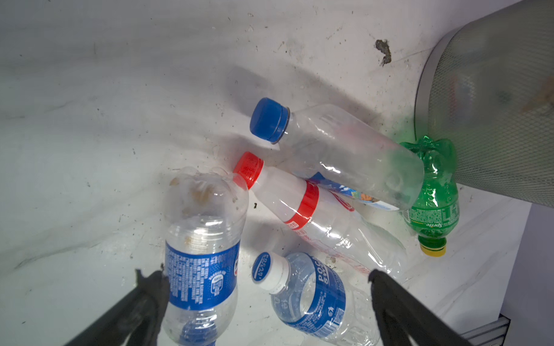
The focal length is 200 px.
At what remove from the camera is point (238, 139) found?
188mm

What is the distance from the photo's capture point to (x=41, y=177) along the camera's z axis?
138mm

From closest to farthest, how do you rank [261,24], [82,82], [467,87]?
[82,82] → [261,24] → [467,87]

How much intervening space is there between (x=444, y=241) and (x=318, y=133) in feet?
0.832

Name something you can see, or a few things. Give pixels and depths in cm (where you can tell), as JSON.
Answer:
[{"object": "red-capped bottle", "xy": [299, 205], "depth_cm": 18.3}, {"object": "blue-labelled bottle", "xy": [202, 240], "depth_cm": 13.6}, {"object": "blue-capped clear bottle", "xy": [337, 152]}, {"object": "white-capped bottle", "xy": [312, 296], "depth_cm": 19.0}]

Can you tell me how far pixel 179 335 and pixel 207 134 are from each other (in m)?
0.144

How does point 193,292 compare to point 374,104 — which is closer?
point 193,292

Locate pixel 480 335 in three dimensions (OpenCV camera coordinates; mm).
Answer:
(486, 363, 510)

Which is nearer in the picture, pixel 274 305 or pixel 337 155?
pixel 337 155

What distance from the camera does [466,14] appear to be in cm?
28.8

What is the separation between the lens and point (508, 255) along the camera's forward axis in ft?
1.641

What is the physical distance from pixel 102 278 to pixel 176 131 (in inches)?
5.05

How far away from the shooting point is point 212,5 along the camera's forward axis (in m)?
0.161

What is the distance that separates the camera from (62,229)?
5.84 inches

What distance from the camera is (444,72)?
0.256 metres

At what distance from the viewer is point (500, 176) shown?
0.228m

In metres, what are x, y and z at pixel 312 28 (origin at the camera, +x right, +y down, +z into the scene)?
(0.034, -0.134, 0.198)

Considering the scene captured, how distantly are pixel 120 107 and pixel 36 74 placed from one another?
0.048 m
